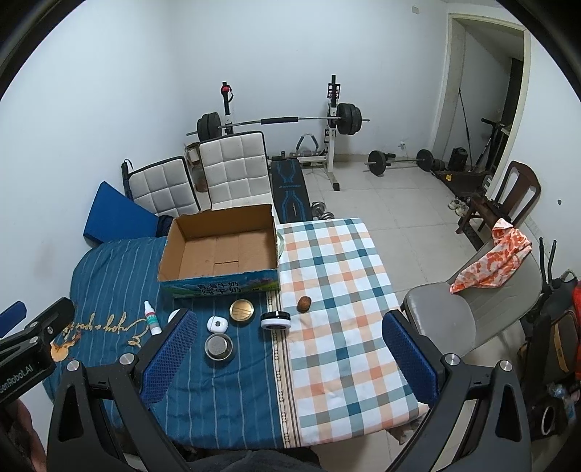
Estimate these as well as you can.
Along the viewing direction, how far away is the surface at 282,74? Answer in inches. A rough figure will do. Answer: The depth is 64 inches.
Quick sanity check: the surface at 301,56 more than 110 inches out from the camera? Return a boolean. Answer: False
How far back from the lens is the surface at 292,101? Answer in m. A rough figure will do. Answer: It's 1.85 metres away.
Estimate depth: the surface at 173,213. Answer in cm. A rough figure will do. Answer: Estimated at 118 centimetres.
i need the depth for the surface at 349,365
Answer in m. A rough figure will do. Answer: Approximately 0.46 metres.
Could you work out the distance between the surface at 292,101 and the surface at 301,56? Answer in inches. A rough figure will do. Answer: About 19 inches, straight-line.
